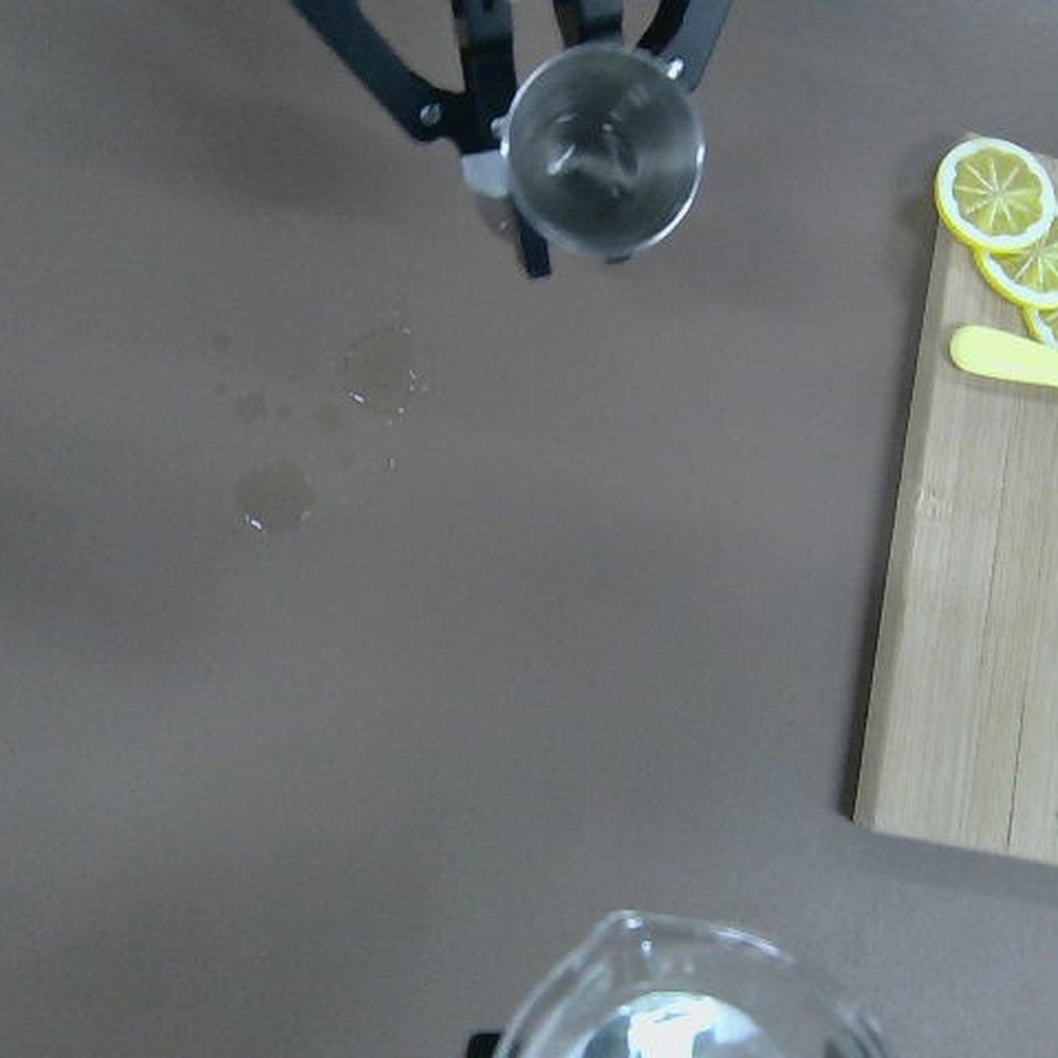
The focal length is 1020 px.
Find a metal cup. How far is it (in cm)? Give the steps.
Location: (602, 133)
Edge pixels: (529, 77), (675, 223)
Apparent span = sqrt((675 - 529)^2 + (223 - 77)^2) = 206 px
Physical span: about 4.8 cm
Depth = focal length * physical span / apparent span = 1020 * 4.8 / 206 = 23.8 cm
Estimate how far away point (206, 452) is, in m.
0.411
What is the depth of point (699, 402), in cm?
45.6
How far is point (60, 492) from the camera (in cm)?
39.8
